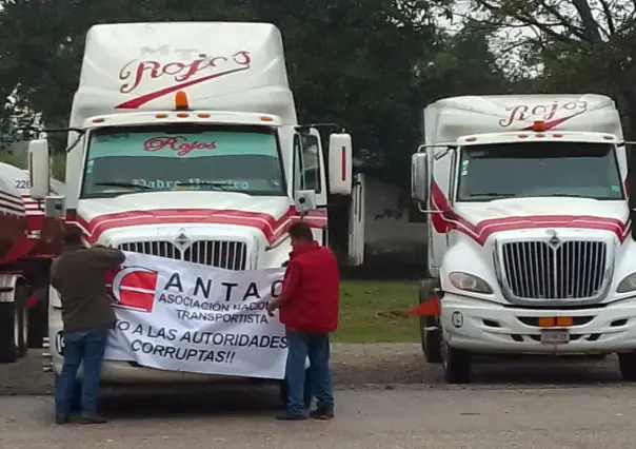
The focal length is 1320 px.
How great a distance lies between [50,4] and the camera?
36781 mm

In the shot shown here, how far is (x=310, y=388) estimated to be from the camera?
1205 centimetres

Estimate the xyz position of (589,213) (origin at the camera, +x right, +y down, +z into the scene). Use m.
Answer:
(3.00, -0.12, 14.61)

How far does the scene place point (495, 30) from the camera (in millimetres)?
37625

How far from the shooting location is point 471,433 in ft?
35.1

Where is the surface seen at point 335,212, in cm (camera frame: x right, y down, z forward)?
(36, -25, 2717)

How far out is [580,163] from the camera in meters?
15.4

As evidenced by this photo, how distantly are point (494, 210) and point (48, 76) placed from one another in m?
24.4

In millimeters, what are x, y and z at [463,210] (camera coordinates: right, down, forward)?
(1667, -162, 15078)

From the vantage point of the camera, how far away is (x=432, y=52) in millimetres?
39156

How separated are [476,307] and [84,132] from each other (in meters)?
4.48

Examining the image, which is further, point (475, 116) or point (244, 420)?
point (475, 116)

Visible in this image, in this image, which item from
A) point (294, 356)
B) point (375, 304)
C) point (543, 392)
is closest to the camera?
point (294, 356)

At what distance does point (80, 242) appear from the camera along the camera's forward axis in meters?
11.6

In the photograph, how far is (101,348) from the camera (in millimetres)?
11461

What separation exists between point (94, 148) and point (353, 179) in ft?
8.77

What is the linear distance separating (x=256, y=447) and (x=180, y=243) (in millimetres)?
2390

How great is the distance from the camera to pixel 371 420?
38.3ft

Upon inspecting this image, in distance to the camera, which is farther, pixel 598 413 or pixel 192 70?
pixel 192 70

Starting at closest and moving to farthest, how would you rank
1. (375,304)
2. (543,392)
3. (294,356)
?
(294,356) < (543,392) < (375,304)

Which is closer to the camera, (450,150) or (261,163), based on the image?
(261,163)

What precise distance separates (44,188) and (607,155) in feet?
21.4

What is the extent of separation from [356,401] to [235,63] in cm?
385
